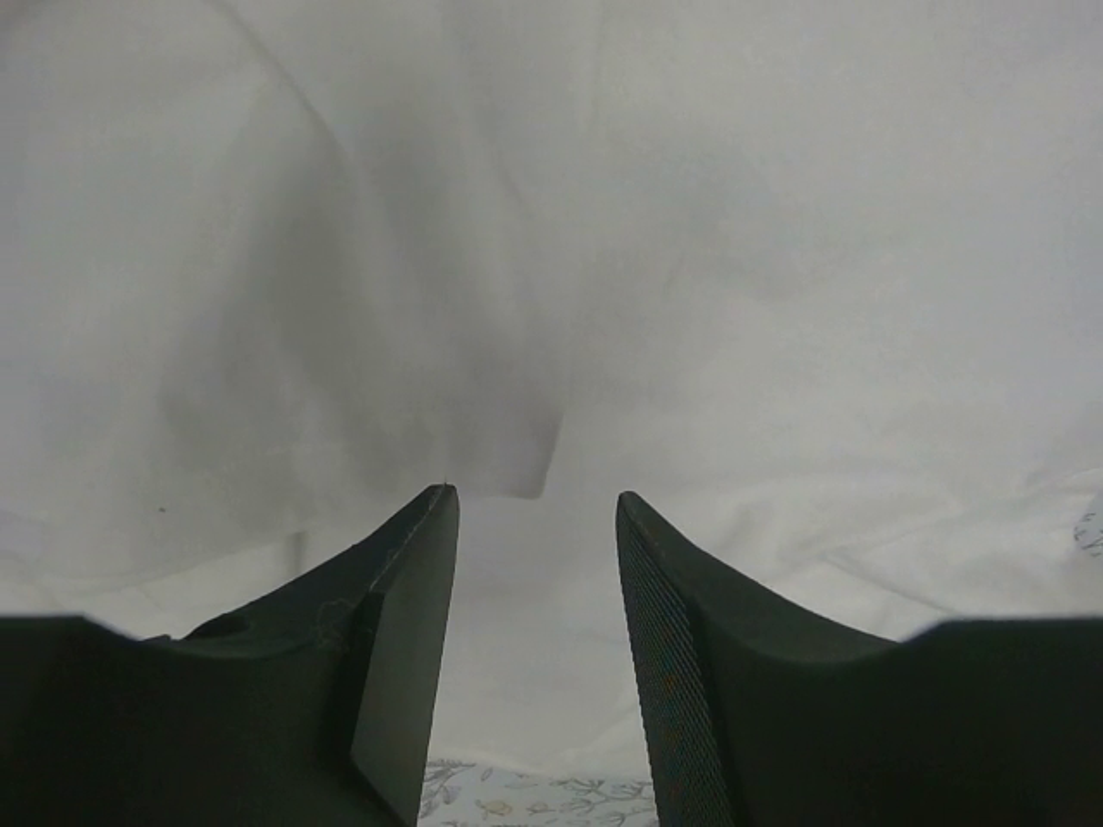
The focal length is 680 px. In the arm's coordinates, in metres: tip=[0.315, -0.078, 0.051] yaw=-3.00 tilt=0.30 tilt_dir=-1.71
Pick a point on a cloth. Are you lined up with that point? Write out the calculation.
Cloth: at (748, 262)
Spot straight below the gripper: (522, 411)
Offset right in the picture ≈ 0.053 m
Offset up in the picture ≈ 0.040 m
Picture right, in the arm's axes = (cos(yaw), sin(yaw)) = (cos(-3.00), sin(-3.00)) = (-0.990, -0.141)
Picture up, in the arm's axes = (-sin(yaw), cos(yaw)) = (0.141, -0.990)
Move = offset right · picture right + offset up · picture up = 0.053 · (-0.990, -0.141) + 0.040 · (0.141, -0.990) = (-0.047, -0.047) m
Target = tip + move = (0.315, -0.078) + (-0.047, -0.047) = (0.268, -0.125) m
Length of the move = √((-0.047)² + (-0.047)²) = 0.066 m
Lined up (within 0.02 m)? 0.066 ≥ 0.02, so no
